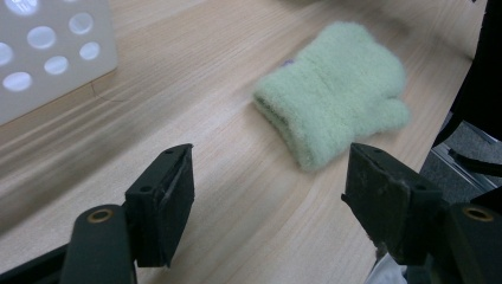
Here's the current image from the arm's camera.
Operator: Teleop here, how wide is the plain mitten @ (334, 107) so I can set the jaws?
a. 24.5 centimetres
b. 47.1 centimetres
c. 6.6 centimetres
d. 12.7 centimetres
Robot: c.
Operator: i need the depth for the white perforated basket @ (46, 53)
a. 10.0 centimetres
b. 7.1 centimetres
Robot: a.
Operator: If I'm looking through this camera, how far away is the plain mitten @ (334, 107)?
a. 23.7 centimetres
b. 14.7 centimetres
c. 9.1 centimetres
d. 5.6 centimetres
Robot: b.
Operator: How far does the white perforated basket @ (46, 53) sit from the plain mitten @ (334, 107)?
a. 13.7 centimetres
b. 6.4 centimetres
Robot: a.
